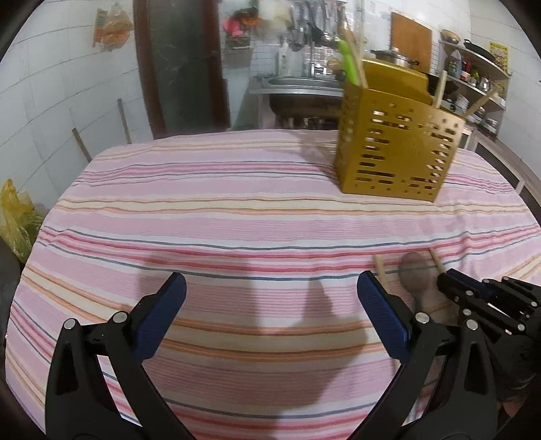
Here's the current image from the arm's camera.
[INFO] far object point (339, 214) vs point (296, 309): point (339, 214)
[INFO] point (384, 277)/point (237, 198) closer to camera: point (384, 277)
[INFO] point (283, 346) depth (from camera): 123 mm
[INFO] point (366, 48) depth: 983 mm
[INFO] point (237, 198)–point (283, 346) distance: 160 mm
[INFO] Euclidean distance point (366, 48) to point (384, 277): 1578 mm
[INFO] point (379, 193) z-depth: 240 mm
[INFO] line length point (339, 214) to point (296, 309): 113 mm
